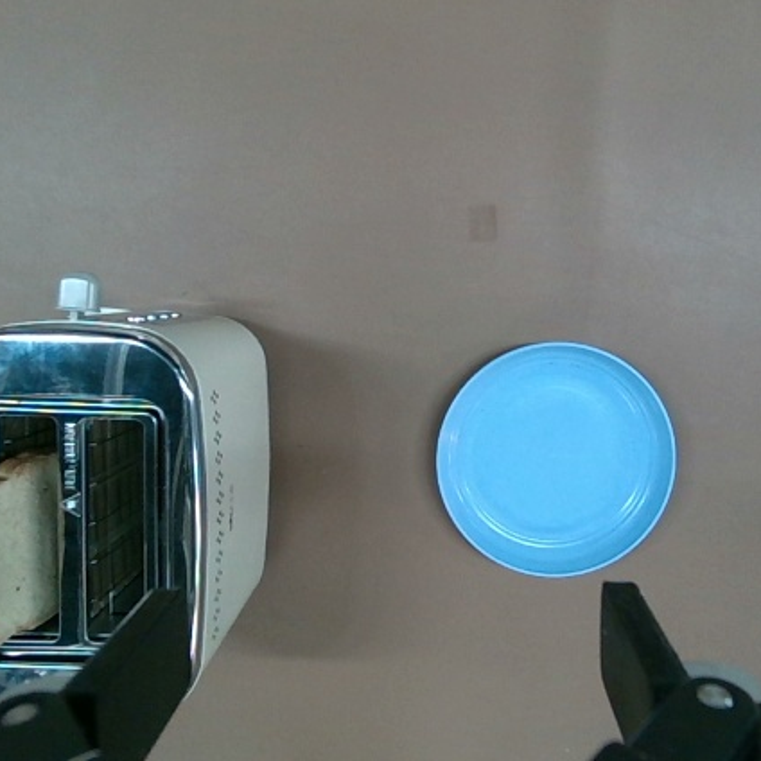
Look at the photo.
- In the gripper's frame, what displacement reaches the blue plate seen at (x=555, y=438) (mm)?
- 104 millimeters right; 61 millimeters down; 423 millimeters forward
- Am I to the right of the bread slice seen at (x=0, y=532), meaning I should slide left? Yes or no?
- yes
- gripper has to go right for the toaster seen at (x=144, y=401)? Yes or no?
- no
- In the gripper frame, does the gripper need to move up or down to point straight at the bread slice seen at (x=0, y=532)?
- down
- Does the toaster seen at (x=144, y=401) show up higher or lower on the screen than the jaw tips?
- higher
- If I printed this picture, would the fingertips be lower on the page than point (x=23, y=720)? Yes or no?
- no
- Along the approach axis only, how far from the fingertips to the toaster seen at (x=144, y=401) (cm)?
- 24.5 centimeters
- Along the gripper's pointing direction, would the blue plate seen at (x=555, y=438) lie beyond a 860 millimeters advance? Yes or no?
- no
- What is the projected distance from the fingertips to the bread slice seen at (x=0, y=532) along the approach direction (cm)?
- 22.4 centimeters
